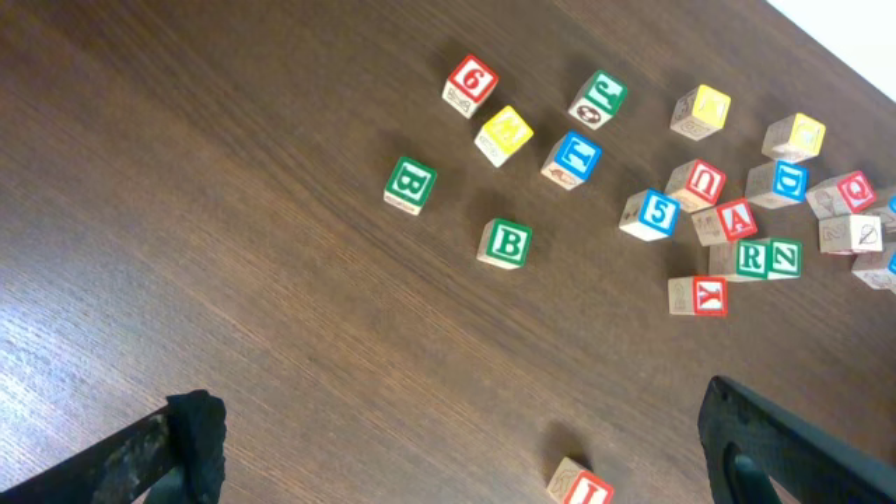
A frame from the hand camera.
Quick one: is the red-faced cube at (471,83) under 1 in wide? No
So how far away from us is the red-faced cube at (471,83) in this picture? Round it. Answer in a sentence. I'd say 14 in.
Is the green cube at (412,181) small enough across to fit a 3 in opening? Yes
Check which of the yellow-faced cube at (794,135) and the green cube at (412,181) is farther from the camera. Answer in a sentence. The yellow-faced cube sits farther back.
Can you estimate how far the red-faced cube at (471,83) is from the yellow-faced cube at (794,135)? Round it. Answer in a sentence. That's roughly 11 in.
